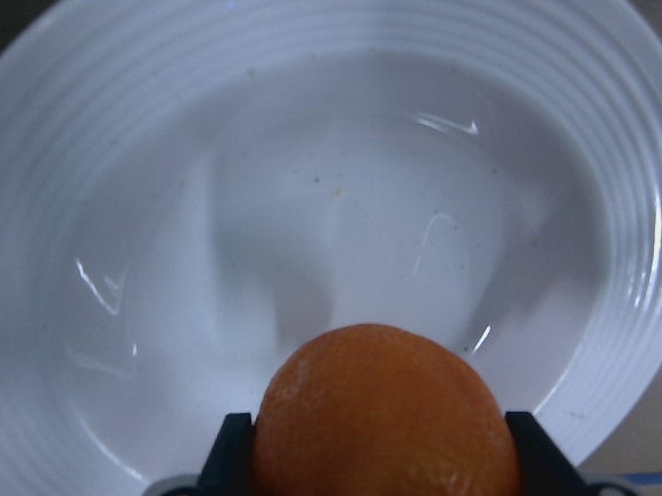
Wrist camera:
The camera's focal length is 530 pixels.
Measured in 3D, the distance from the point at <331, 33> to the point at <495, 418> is 0.10 m.
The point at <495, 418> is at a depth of 0.13 m.
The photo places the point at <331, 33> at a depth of 0.12 m.
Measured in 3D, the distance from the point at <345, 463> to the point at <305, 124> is 0.08 m.
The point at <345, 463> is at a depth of 0.11 m.
